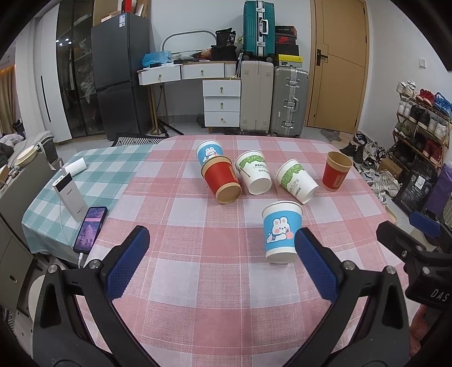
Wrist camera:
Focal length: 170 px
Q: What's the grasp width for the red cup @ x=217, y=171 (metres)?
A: 0.058 metres
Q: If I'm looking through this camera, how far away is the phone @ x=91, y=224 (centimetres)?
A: 39.0 centimetres
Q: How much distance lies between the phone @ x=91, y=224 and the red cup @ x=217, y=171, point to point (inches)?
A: 15.7 inches
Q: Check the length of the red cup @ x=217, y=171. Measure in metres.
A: 0.103 metres
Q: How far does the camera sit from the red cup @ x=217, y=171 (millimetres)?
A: 357 millimetres
